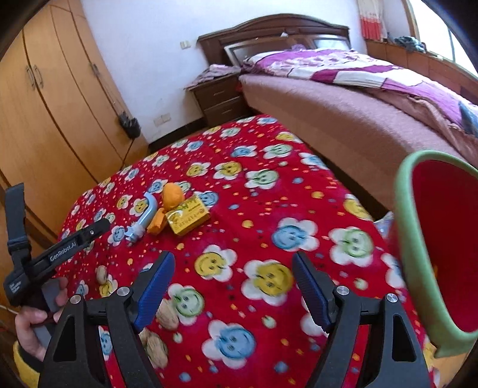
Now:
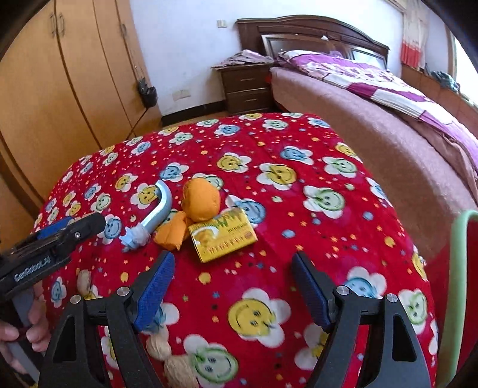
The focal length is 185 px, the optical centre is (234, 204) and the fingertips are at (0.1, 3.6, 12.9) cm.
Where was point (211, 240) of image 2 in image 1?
[179, 218]
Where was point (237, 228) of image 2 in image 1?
[194, 208]
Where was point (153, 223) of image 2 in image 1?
[145, 221]
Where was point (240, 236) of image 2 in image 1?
[196, 212]
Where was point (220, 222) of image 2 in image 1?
[183, 206]
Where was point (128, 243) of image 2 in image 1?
[130, 237]
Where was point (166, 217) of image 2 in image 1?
[154, 215]
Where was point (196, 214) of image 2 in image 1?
[167, 204]
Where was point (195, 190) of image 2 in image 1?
[164, 190]
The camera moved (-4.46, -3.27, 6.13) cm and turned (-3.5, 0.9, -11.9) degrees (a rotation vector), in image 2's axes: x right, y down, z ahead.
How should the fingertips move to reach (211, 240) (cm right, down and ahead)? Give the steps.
Match in image 1: (179, 218)
Lens distortion: small
Corrected for the turn = (179, 218) rotated by (3.5, -0.9, 11.9) degrees = (175, 195)
Disparity in y = 195 - 240 = -45 px
Pixels from centre = 195 - 204 = -9 px
Depth = (focal length * move down - pixels from centre * move ahead) / disparity = (185 * (-3.27) - (-9) * 6.13) / (-45) = (-604.95 - (-55.17)) / (-45) = -549.78 / (-45) = 12.2 cm
Right of the camera = (x - centre x) * depth / focal length = (211 - 234) * 12.2 / 185 = -1.5 cm
Down from the camera = (y - centre y) * depth / focal length = (240 - 204) * 12.2 / 185 = 2.4 cm
From the fingertips = (right, down, depth) - fingertips = (-1.5, 2.4, 12.2) - (0.1, 3.6, 12.9) = (-1.6, -1.2, -0.7) cm
Between the fingers? maybe
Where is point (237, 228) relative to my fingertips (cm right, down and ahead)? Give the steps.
Match in image 1: (194, 208)
Lens distortion: small
Corrected for the turn = (194, 208) rotated by (3.5, -0.9, 11.9) degrees = (192, 188)
Disparity in x = 192 - 237 = -45 px
Pixels from centre = 192 - 234 = -42 px
Depth = (focal length * move right - pixels from centre * move ahead) / disparity = (185 * (-4.46) - (-42) * 6.13) / (-45) = (-825.1 - (-257.46)) / (-45) = -567.64 / (-45) = 12.6 cm
Right of the camera = (x - centre x) * depth / focal length = (237 - 234) * 12.6 / 185 = 0.2 cm
Down from the camera = (y - centre y) * depth / focal length = (228 - 204) * 12.6 / 185 = 1.6 cm
From the fingertips = (right, down, depth) - fingertips = (0.2, 1.6, 12.6) - (0.1, 3.6, 12.9) = (0.1, -2.0, -0.3) cm
Between the fingers? no
